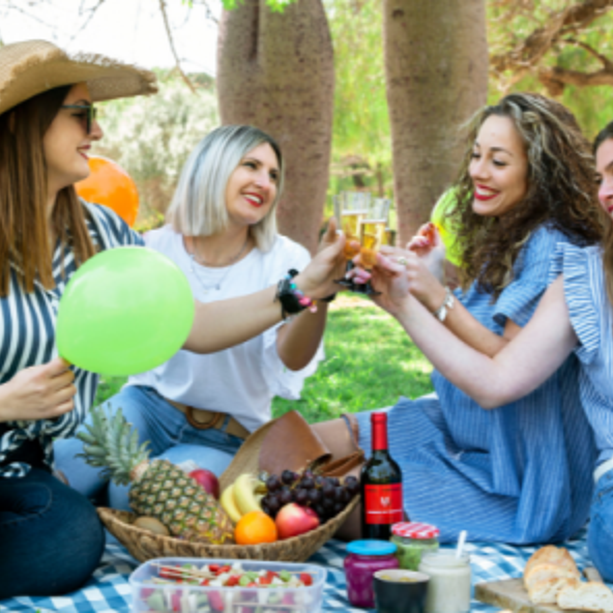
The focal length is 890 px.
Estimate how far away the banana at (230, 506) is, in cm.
320.1
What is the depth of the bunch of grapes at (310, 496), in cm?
314.6
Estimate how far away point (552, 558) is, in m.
2.924
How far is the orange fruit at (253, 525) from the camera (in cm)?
295.1
